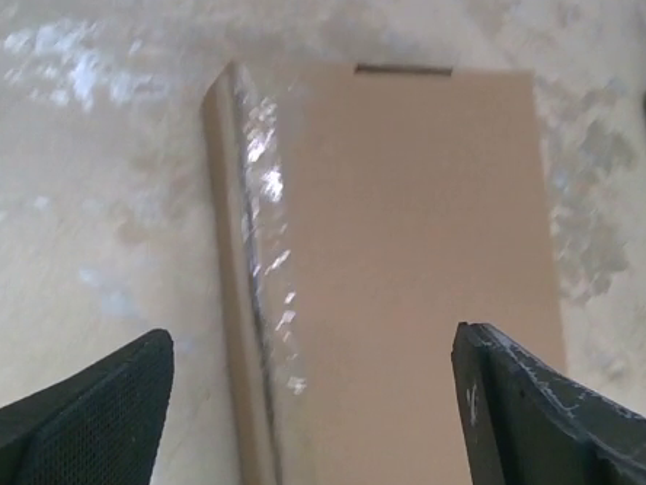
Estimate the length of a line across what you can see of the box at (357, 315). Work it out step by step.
True span ≈ 18.5 cm
Edge pixels: (226, 329), (558, 295)
Apparent span = √((558 - 226)² + (329 - 295)²) = 334 px
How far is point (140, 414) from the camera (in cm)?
11.8
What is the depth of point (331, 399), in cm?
29.0
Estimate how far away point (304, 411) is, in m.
0.284
